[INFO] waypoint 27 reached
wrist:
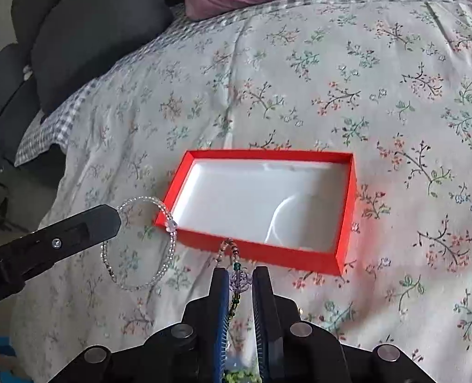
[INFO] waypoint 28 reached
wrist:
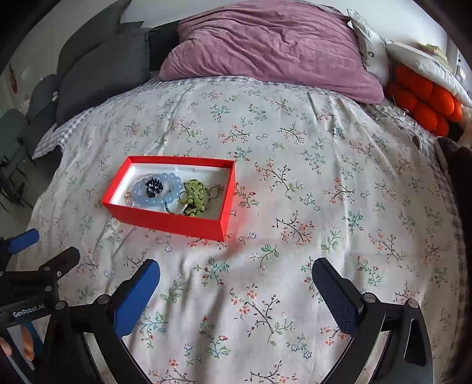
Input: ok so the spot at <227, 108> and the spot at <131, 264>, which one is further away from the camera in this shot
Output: spot at <227, 108>
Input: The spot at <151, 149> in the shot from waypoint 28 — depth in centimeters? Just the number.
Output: 32.4
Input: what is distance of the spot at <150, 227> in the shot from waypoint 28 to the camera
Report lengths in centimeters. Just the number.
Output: 23.9
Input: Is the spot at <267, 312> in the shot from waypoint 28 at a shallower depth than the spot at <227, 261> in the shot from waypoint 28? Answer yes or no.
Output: Yes
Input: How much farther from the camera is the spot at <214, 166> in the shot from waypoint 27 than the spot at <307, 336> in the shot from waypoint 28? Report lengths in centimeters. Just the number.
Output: 14.3
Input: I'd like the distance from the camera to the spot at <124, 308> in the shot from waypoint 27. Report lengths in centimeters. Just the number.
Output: 29.8
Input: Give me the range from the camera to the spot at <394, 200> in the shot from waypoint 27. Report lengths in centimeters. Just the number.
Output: 23.5
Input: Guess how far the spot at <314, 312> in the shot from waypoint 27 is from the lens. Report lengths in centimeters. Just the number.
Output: 21.7
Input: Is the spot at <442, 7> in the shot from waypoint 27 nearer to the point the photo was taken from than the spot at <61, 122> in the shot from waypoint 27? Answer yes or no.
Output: Yes
